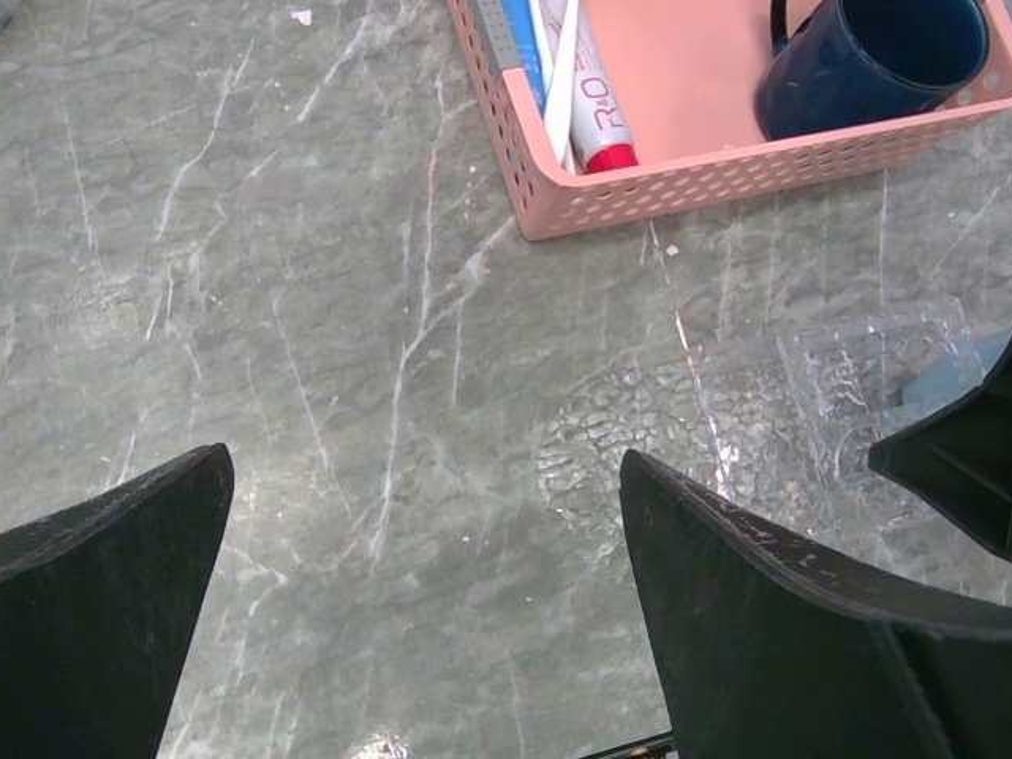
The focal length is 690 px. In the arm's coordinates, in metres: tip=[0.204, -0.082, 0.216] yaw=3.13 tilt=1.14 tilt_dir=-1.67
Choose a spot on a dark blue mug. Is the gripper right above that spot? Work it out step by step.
Dark blue mug: at (835, 78)
Where the gripper would land: (369, 517)
Error right in the image ≈ 0.238 m
Error up in the image ≈ 0.232 m
Image right, in the arm's axes = (cos(yaw), sin(yaw)) = (cos(3.13), sin(3.13)) = (-1.000, 0.012)
Image up, in the arm's axes = (-sin(yaw), cos(yaw)) = (-0.012, -1.000)
Move = error right × image right + error up × image up = 0.238 × (-1.000, 0.012) + 0.232 × (-0.012, -1.000) = (-0.241, -0.229) m
New position = tip + move = (0.204, -0.082) + (-0.241, -0.229) = (-0.037, -0.311) m
Distance to move = √((-0.241)² + (-0.229)²) = 0.332 m
Lined up (within 0.02 m)? 0.332 ≥ 0.02, so no
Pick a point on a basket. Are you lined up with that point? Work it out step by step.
Basket: at (710, 165)
Where the gripper would land: (369, 517)
Error right in the image ≈ 0.153 m
Error up in the image ≈ 0.165 m
Image right, in the arm's axes = (cos(yaw), sin(yaw)) = (cos(3.13), sin(3.13)) = (-1.000, 0.012)
Image up, in the arm's axes = (-sin(yaw), cos(yaw)) = (-0.012, -1.000)
Move = error right × image right + error up × image up = 0.153 × (-1.000, 0.012) + 0.165 × (-0.012, -1.000) = (-0.155, -0.163) m
New position = tip + move = (0.204, -0.082) + (-0.155, -0.163) = (0.049, -0.245) m
Distance to move = √((-0.155)² + (-0.163)²) = 0.225 m
Lined up (within 0.02 m)? 0.225 ≥ 0.02, so no
